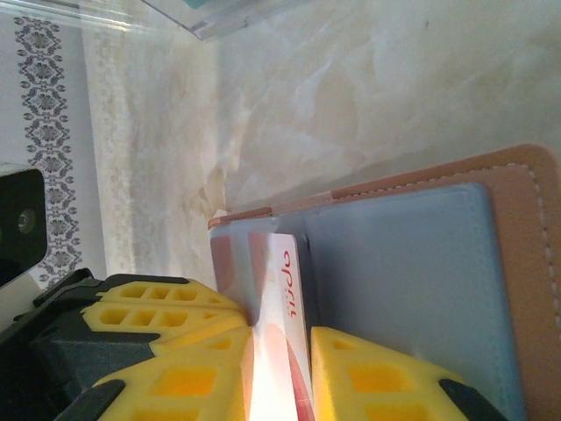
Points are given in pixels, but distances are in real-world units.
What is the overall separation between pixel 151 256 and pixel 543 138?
0.331 meters

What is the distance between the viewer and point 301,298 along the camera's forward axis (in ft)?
0.331

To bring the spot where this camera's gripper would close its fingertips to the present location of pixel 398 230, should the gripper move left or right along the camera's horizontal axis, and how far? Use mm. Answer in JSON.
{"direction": "right", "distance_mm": 28}

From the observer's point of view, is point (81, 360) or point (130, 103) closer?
point (81, 360)

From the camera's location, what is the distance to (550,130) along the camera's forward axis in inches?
2.60

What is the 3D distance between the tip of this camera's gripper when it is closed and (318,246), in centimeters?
3.2

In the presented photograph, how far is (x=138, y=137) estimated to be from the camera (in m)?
0.338

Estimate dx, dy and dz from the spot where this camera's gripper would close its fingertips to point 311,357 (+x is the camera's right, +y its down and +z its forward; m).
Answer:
(0.008, 0.006, 0.005)

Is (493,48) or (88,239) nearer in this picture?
(493,48)

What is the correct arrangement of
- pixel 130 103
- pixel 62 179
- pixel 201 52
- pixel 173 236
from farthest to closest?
1. pixel 62 179
2. pixel 130 103
3. pixel 173 236
4. pixel 201 52

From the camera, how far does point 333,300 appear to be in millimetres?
106

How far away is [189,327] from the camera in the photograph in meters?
0.133

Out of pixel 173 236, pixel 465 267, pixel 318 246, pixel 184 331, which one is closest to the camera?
pixel 465 267

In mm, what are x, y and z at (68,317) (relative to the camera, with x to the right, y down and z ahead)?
(-87, 42, 140)

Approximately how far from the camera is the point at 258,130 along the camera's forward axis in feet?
0.507

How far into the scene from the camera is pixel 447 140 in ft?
0.273

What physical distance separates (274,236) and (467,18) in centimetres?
7.6

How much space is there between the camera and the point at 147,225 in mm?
339

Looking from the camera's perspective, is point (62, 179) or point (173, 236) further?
point (62, 179)

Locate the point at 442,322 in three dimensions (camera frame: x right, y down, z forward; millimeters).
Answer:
(36, 24, 76)

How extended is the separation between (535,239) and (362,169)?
52 millimetres

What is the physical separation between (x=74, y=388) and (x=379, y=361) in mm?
122

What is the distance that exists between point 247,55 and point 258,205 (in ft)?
0.224

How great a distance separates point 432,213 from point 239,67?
0.124 meters

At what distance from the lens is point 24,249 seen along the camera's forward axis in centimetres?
13.6

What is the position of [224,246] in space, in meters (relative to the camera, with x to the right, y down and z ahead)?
(-0.026, 0.015, 0.161)

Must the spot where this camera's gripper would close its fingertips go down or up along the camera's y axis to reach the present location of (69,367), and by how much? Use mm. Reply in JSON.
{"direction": "down", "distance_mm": 21}
